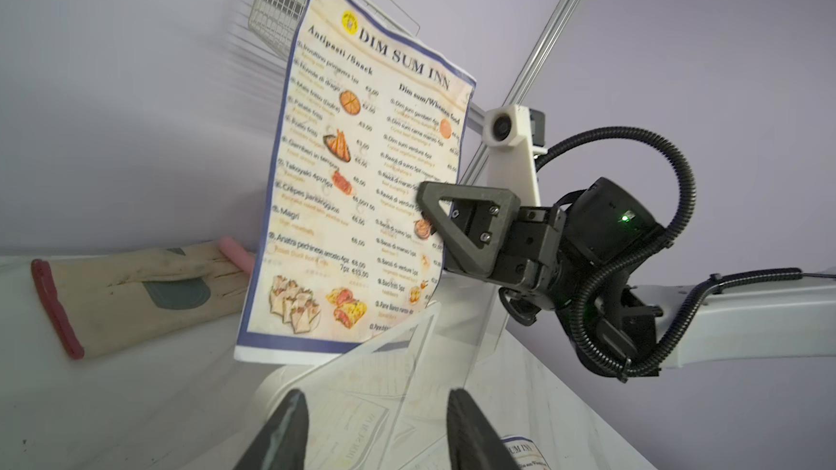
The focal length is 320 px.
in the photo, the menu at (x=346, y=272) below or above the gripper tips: Above.
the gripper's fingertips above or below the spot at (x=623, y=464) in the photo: Above.
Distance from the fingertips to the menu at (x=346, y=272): 9.8 centimeters.
